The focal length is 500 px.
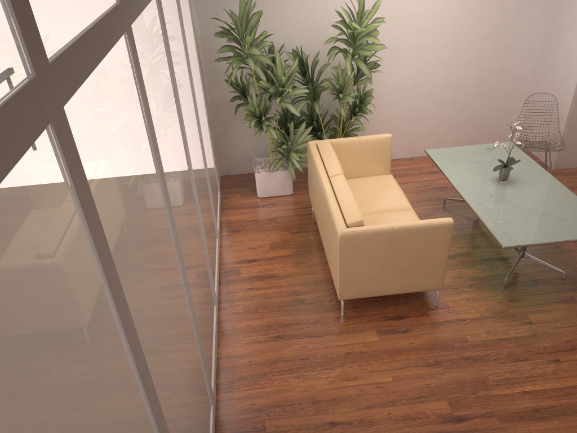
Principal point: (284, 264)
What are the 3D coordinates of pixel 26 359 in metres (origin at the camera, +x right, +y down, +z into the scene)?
(-0.47, 0.17, 0.89)

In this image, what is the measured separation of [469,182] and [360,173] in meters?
1.09

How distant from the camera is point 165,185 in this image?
7.88ft

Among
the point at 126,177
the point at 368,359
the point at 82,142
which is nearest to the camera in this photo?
the point at 82,142

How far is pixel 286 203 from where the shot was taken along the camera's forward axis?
5.65 metres

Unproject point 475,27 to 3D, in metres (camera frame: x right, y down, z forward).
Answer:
(2.14, -2.66, 5.58)

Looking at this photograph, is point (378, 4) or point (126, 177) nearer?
point (126, 177)

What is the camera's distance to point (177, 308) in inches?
95.0

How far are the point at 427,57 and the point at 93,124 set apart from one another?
17.1 feet

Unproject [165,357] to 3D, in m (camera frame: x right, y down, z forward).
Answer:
(-0.49, 0.38, 2.04)

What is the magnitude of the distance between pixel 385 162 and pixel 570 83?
2286 millimetres

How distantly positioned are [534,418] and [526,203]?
1.90 meters

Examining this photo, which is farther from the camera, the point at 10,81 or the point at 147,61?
the point at 147,61

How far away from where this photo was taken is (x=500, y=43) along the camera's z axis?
5.70m

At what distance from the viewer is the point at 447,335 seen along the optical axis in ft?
12.5

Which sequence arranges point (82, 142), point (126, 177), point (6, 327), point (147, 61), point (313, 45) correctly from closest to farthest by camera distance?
point (6, 327) → point (82, 142) → point (126, 177) → point (147, 61) → point (313, 45)

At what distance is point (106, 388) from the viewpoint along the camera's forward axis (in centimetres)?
129

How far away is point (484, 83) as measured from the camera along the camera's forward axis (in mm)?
5955

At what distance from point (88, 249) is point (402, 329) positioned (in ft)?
9.95

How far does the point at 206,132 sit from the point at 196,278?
7.36 ft

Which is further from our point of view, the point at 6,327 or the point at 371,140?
the point at 371,140

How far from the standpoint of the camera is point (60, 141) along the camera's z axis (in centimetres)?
114

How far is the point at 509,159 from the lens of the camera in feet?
14.9
